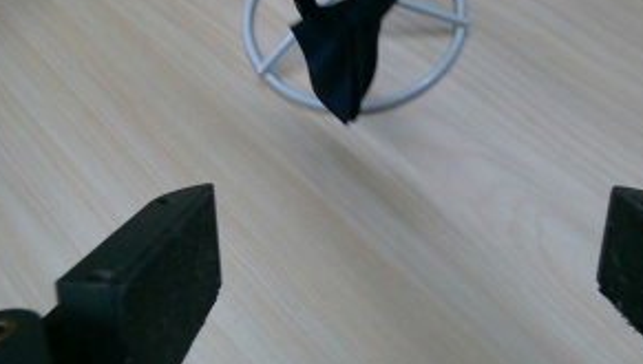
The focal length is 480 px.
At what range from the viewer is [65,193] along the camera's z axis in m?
0.282

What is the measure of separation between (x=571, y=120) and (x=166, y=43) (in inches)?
9.67

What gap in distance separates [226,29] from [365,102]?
104 mm

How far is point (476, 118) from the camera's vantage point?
0.260 meters

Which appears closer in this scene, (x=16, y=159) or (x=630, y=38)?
(x=630, y=38)

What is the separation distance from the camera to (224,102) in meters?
0.288

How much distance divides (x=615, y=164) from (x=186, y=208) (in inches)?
9.23

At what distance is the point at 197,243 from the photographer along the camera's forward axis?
88 mm

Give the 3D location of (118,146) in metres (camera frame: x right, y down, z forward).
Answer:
(-0.116, -0.020, 0.287)

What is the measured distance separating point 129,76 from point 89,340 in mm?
266

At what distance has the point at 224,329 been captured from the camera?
241 mm

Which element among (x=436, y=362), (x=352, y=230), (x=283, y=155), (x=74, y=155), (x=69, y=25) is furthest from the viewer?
(x=69, y=25)

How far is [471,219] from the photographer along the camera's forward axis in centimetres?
24.0

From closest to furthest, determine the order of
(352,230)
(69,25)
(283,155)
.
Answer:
(352,230) < (283,155) < (69,25)

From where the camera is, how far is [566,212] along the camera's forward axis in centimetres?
23.4

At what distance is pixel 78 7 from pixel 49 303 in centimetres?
19.3

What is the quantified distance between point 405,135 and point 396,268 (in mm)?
73

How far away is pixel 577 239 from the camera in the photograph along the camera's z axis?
0.748ft

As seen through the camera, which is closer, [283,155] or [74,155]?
[283,155]

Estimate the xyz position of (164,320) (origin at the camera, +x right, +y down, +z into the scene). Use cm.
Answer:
(-2.4, 2.2, 7.7)

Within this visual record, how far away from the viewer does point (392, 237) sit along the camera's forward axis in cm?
24.4

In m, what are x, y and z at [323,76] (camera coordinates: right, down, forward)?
(0.002, -0.050, 0.227)
